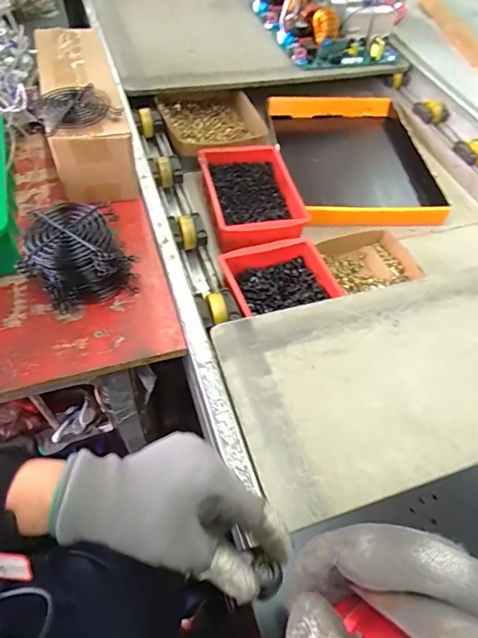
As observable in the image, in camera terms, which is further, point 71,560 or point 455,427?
point 71,560

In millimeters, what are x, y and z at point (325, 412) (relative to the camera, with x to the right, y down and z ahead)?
(85, 92, 421)

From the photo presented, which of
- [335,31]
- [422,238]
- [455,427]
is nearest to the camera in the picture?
[455,427]

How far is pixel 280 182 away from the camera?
69.6 centimetres

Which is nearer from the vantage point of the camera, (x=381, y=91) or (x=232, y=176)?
(x=232, y=176)

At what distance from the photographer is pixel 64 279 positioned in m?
0.449

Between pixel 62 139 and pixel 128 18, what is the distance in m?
0.745

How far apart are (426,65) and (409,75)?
45mm

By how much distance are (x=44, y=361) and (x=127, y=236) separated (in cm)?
20.6

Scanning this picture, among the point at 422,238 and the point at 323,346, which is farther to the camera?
the point at 422,238

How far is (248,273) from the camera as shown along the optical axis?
56.4cm

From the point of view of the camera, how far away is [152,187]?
59.0cm

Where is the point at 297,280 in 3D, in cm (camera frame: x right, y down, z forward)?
(7.7, -5.1, 56.2)

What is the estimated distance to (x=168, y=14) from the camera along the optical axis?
1.079 m

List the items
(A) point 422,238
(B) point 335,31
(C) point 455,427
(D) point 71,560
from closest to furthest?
(C) point 455,427
(D) point 71,560
(A) point 422,238
(B) point 335,31

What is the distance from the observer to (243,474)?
37.3cm

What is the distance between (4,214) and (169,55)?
78.8 cm

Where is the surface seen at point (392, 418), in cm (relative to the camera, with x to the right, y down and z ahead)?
(15.2, 9.9, 42.3)

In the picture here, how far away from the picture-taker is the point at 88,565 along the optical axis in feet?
1.570

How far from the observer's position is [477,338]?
0.483 meters

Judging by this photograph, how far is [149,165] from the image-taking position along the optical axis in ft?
2.158

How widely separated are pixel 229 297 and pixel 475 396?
0.288m

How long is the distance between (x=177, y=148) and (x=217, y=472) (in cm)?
57.6
